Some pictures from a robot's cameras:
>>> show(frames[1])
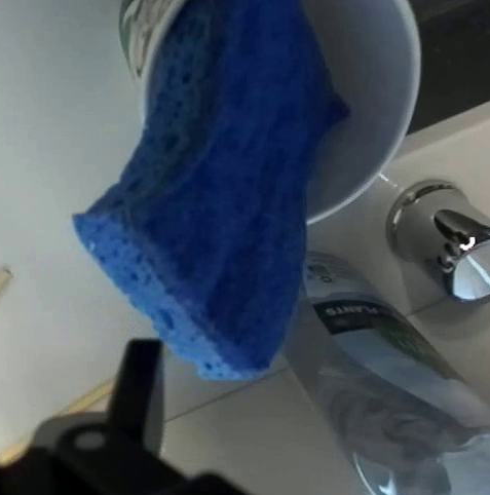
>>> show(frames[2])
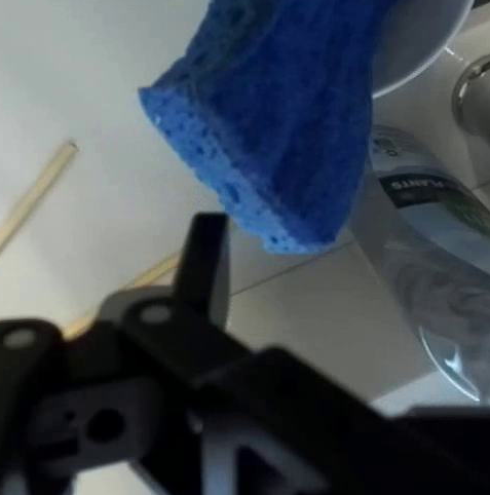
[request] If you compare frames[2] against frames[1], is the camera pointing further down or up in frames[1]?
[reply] Up.
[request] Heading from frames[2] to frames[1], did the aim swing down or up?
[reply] Up.
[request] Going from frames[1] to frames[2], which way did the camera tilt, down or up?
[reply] Down.
